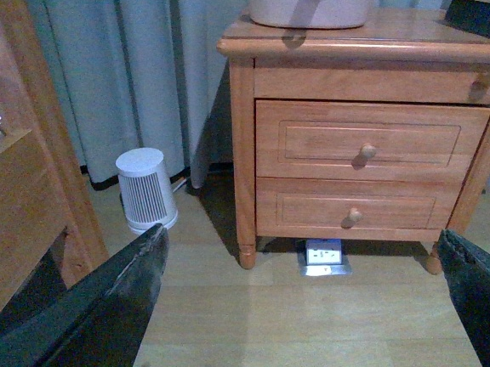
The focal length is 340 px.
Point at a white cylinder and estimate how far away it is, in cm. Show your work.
Position in the image: (147, 189)
Edges: (121, 196), (170, 184)
Size in the image = sqrt((170 - 121)**2 + (196 - 184)**2) = 50 px
Physical size ~ 11.6 cm
Depth = focal length * physical size / size in the image = 340 * 11.6 / 50 = 78.9 cm
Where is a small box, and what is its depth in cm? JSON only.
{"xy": [324, 257], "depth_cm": 75.2}
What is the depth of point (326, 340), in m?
0.620
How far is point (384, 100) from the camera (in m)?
0.528
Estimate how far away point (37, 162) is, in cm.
42.2
